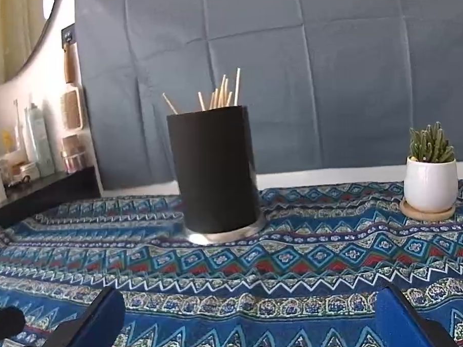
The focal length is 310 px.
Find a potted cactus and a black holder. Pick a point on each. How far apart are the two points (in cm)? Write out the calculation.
Potted cactus: pixel (431, 180), depth ~ 34.5 cm
Black holder: pixel (211, 143), depth ~ 36.4 cm
Offset across the image ~ 27.7 cm
Depth offset = 36.4 - 34.5 = 1.9 cm
Straight-line distance = sqrt(offset across the image**2 + depth offset**2) = sqrt(27.7**2 + 1.9**2) = 27.8 cm
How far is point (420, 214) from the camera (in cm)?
36.3
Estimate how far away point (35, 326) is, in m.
0.24
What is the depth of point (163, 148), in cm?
72.0
